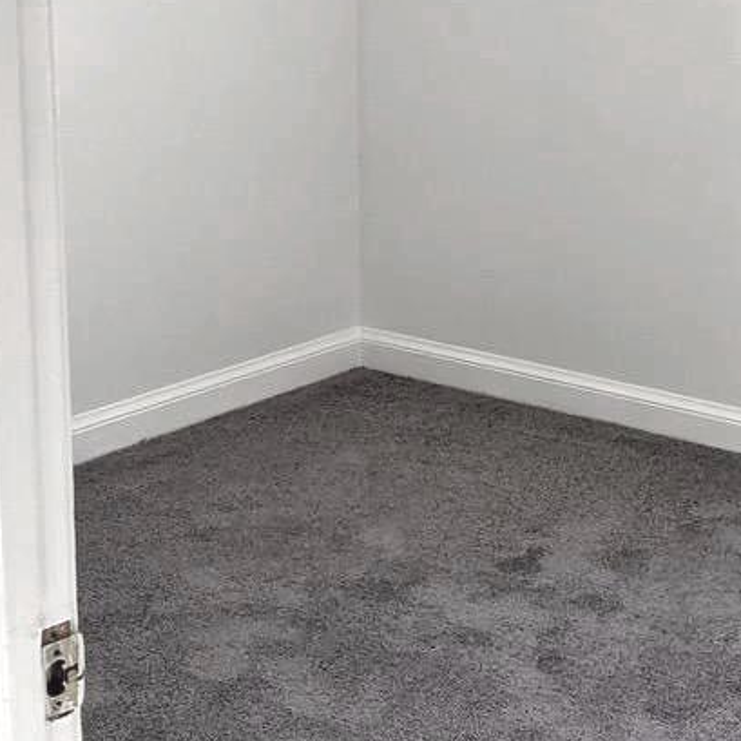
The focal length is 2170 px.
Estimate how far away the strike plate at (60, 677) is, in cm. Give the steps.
Edge pixels: (62, 621), (62, 720)
Actual span ~ 7.2 cm
Span in the image = 720 - 621 = 99 px
Distance = focal length * actual span / span in the image = 2170 * 7.2 / 99 = 157.8 cm
